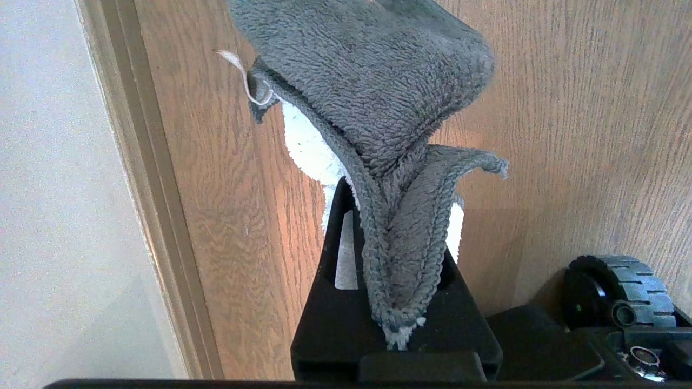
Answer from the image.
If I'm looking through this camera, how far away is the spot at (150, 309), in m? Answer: 0.470 m
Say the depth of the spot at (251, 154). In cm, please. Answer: 47.2 cm
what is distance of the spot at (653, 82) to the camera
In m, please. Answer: 0.415 m
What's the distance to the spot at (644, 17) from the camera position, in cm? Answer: 39.0 cm
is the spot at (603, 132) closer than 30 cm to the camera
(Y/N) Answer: N
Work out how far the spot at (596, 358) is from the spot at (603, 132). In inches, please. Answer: 10.9 in
